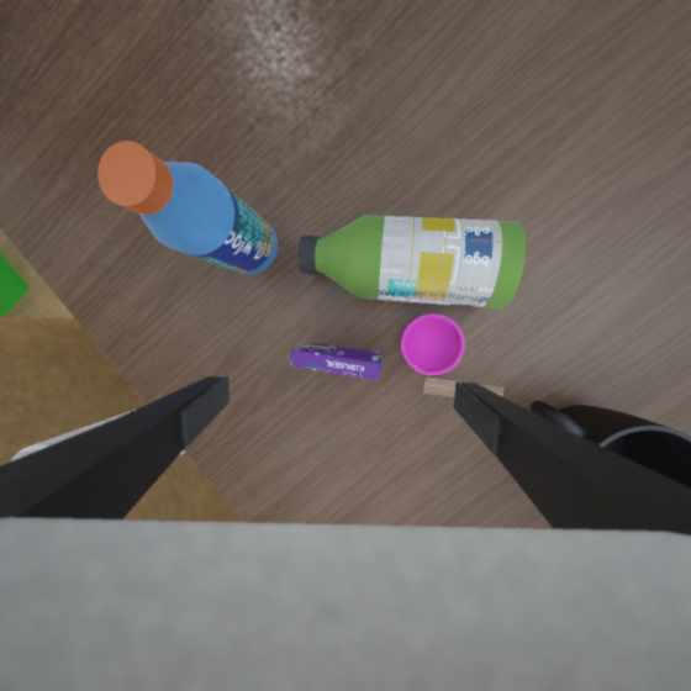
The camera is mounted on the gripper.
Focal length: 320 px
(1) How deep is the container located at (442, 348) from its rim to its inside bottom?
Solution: approximately 0.7 in
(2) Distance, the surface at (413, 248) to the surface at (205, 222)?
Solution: approximately 5.2 in
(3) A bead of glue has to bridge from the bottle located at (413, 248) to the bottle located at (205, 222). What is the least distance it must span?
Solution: approximately 1.3 in
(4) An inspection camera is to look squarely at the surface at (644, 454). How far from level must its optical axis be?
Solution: approximately 6°
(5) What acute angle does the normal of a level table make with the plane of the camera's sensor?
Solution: approximately 82°
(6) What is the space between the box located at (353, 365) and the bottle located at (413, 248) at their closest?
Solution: approximately 1.7 in
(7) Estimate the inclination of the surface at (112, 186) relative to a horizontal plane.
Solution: approximately 0°
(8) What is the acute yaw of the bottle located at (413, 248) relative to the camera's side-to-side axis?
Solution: approximately 4°
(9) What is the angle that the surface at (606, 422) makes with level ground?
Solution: approximately 89°
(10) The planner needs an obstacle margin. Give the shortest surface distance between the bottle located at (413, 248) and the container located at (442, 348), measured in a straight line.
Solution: approximately 0.4 in
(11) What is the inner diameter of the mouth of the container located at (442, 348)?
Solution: approximately 1.8 in
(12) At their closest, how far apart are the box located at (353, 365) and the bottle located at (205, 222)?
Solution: approximately 3.2 in
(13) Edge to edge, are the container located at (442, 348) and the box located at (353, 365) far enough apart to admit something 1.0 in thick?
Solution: no
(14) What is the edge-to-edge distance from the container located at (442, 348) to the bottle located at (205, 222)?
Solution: approximately 5.3 in
